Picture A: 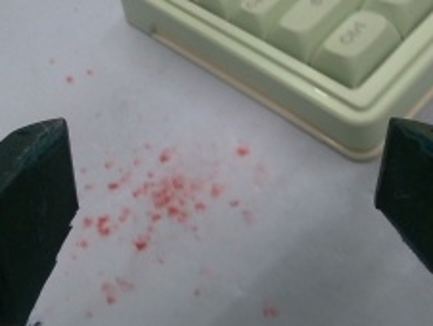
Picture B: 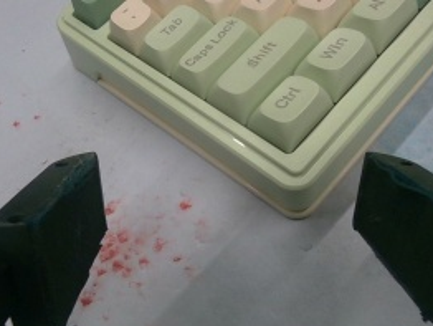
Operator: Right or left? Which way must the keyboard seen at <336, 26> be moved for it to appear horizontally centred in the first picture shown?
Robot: left
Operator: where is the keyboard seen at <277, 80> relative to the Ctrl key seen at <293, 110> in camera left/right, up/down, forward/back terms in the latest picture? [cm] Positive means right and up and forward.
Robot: (-0.3, 1.2, 1.0)
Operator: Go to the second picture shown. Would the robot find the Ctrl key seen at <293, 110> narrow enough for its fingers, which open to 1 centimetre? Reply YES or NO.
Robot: NO.
